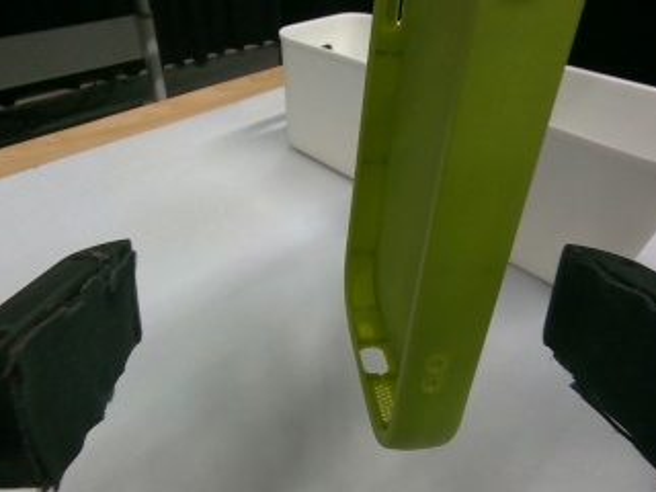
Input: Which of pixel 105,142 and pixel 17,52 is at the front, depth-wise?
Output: pixel 105,142
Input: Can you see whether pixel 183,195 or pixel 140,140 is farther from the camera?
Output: pixel 140,140
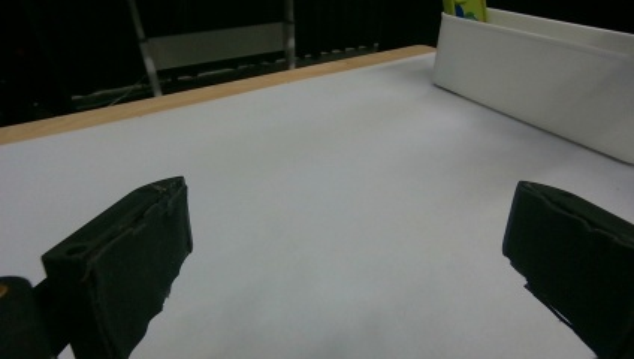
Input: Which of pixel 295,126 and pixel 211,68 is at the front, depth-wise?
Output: pixel 295,126
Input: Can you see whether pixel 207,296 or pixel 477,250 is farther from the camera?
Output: pixel 477,250
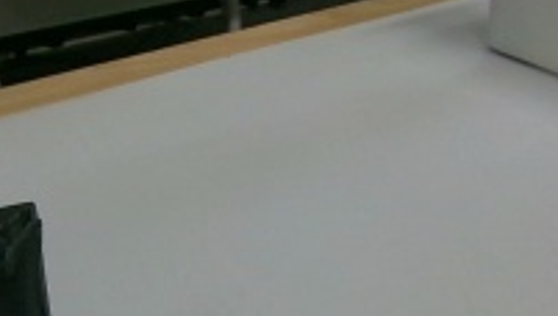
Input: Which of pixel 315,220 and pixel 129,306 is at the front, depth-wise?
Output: pixel 129,306
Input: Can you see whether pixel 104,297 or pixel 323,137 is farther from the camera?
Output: pixel 323,137
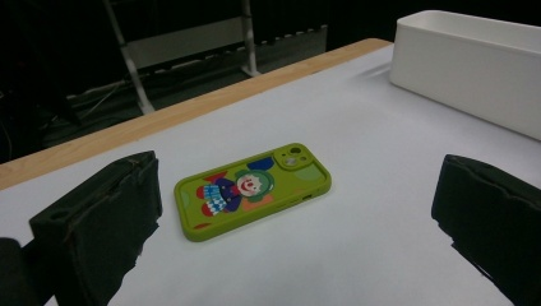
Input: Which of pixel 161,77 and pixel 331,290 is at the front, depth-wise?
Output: pixel 331,290
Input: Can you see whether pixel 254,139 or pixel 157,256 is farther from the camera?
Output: pixel 254,139
